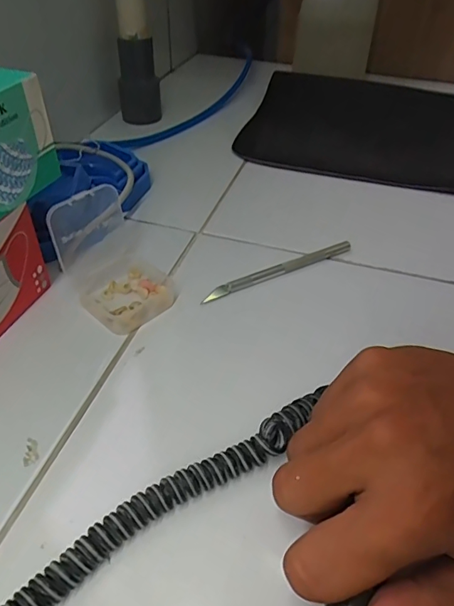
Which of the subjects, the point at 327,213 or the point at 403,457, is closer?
the point at 403,457

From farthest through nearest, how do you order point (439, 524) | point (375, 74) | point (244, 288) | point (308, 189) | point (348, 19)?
point (375, 74)
point (348, 19)
point (308, 189)
point (244, 288)
point (439, 524)

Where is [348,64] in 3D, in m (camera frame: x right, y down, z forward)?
(0.171, -0.334, 0.654)

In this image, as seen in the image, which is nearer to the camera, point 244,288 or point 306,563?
point 306,563

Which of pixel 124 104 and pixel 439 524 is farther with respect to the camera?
pixel 124 104

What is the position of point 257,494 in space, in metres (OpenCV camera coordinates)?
(0.015, 0.097, 0.236)

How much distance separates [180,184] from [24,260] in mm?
256

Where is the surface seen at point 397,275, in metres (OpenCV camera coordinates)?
(0.136, -0.022, 0.373)

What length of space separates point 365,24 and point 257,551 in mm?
606

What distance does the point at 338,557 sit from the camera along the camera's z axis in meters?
0.17

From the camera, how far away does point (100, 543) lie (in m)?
0.21

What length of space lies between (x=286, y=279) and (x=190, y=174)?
0.730ft

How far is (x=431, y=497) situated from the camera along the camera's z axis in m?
0.17

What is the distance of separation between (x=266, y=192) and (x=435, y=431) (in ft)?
1.32

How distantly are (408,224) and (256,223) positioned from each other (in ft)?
0.58

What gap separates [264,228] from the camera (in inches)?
22.86

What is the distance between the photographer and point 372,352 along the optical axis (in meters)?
0.22

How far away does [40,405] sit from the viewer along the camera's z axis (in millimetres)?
326

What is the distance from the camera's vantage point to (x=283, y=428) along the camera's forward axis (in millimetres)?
248

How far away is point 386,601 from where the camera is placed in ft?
0.55

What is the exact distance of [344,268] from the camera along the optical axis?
374 millimetres

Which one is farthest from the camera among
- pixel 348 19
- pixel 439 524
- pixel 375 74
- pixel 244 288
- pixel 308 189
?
pixel 375 74

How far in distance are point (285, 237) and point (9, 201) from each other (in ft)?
1.25
